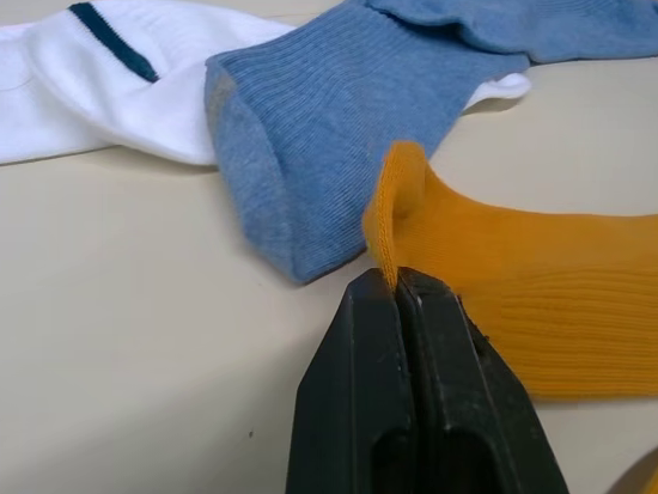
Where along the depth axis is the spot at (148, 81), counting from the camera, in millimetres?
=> 172 millimetres.
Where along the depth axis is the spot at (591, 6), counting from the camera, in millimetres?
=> 291 millimetres.
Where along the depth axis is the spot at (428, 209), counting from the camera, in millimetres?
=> 140 millimetres.
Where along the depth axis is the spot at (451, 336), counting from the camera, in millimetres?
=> 69 millimetres.
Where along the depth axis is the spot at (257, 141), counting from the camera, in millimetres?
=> 129 millimetres.
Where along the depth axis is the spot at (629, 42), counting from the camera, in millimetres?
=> 276 millimetres.
